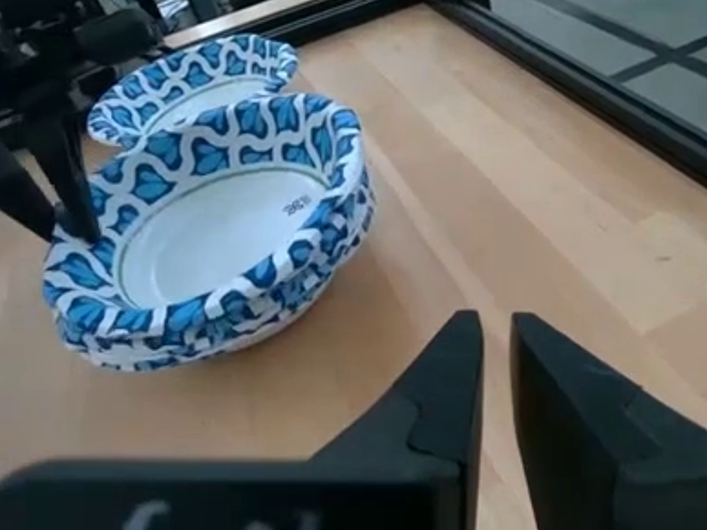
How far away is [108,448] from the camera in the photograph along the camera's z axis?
0.31 meters

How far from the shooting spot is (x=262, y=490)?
1.39 inches

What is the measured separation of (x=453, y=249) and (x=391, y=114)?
0.18 meters

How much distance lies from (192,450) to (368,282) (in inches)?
4.96

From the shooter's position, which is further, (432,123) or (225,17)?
(225,17)

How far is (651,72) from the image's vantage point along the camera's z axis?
183.6 centimetres

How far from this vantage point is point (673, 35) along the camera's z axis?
1973mm

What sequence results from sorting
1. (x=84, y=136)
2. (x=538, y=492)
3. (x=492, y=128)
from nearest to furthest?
(x=538, y=492)
(x=492, y=128)
(x=84, y=136)

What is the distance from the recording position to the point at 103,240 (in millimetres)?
346

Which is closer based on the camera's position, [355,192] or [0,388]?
[355,192]

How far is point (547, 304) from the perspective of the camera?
29.5 centimetres

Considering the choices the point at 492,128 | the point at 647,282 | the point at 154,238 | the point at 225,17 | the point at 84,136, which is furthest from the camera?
the point at 225,17

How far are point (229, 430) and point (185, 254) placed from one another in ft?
0.34

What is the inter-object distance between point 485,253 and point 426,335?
0.07 metres

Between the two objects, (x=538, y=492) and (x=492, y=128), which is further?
(x=492, y=128)

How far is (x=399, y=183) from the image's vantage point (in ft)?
1.35

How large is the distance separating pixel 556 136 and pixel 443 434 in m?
0.38

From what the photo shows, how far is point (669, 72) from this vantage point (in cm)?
180.6

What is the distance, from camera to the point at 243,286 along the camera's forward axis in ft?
0.85

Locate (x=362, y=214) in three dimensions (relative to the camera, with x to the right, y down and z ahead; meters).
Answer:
(0.005, -0.025, 0.295)

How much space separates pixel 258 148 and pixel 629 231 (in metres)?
0.23

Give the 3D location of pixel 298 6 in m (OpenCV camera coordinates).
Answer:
(-0.061, -0.298, 0.686)

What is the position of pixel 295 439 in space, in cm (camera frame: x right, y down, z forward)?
(-2.6, 8.1, 28.3)
